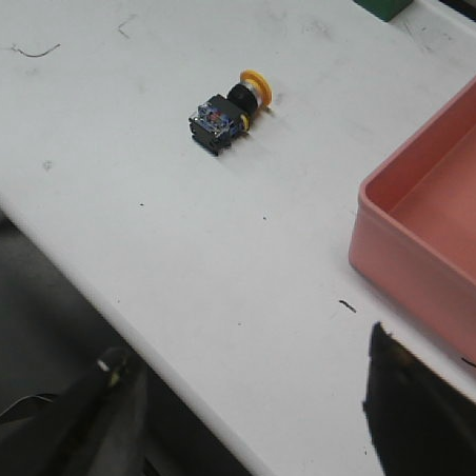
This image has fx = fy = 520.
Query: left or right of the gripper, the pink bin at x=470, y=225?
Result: Right.
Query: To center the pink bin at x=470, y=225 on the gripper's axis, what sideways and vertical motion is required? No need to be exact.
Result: Right 18 cm and down 7 cm.
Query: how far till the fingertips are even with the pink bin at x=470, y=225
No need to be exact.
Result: 31 cm.
